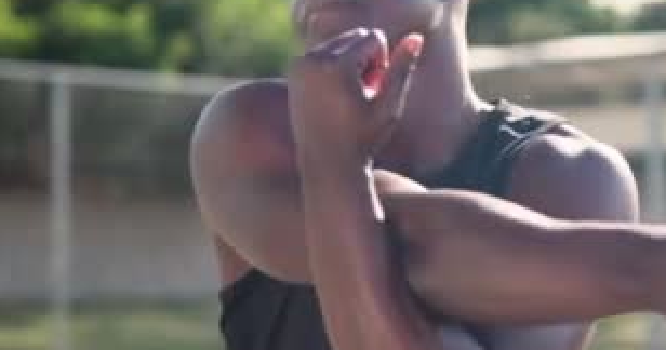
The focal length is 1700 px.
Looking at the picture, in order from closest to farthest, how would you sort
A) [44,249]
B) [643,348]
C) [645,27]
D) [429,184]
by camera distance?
[429,184], [643,348], [44,249], [645,27]

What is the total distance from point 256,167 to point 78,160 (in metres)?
15.0

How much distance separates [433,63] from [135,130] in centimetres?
1420

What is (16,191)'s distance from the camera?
16816mm

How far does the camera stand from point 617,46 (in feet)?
45.9

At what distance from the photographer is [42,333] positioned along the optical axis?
1586 cm

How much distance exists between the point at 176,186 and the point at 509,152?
16.3 metres

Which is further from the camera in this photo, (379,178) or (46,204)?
(46,204)

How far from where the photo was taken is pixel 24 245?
16791mm

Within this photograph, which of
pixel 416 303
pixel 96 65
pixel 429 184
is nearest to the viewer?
pixel 416 303

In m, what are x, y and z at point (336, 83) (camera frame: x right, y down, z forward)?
(0.00, -0.07, 1.30)

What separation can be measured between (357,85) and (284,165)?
30 cm

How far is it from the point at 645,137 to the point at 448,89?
43.1ft

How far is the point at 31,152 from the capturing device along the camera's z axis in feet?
51.6

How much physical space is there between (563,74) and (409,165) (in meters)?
13.0

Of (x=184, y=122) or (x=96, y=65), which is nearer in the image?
(x=184, y=122)

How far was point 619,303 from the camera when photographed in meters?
1.22

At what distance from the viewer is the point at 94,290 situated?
16628mm

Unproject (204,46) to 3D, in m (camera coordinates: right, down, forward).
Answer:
(-2.52, -2.52, 33.45)

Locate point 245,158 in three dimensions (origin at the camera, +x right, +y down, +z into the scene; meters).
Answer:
(-0.08, -0.02, 1.63)

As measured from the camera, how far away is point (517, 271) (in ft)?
4.20

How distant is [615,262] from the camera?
1213 millimetres

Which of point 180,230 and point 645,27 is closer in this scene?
point 180,230
